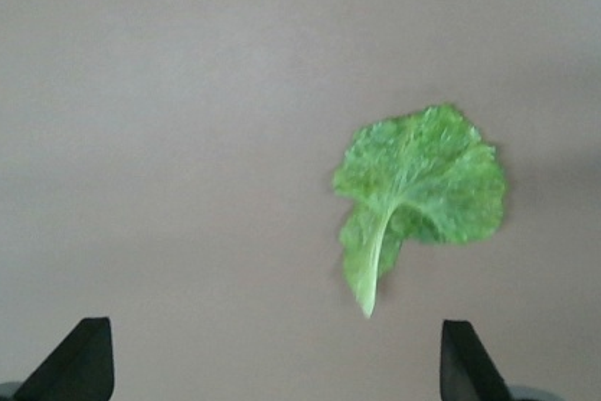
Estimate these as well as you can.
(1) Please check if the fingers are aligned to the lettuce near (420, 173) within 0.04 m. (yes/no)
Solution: No
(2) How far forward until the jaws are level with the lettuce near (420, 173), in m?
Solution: 0.274 m
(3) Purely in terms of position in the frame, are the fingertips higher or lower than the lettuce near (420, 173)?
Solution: Lower
